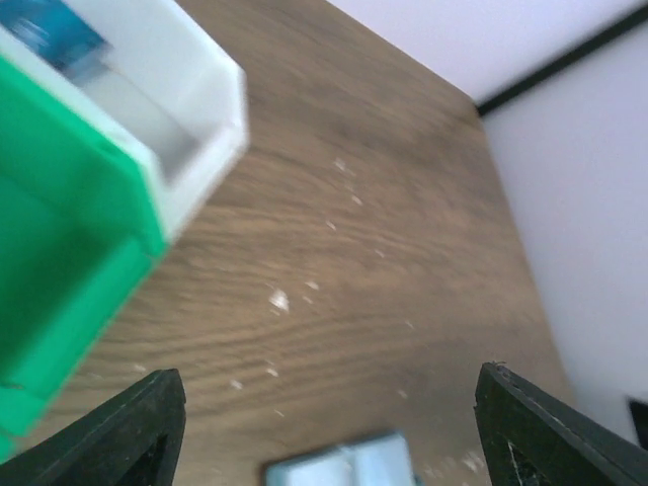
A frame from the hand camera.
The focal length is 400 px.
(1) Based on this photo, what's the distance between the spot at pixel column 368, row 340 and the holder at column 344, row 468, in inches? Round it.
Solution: About 5 in.
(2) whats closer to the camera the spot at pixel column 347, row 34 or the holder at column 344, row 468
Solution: The holder at column 344, row 468 sits closer.
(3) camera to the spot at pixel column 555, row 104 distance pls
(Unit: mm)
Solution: It's 807 mm away.
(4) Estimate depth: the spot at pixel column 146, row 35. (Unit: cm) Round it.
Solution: It's 27 cm away.
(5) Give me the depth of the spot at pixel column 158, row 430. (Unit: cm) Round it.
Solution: 8 cm.
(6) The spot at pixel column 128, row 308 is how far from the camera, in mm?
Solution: Depth: 251 mm.
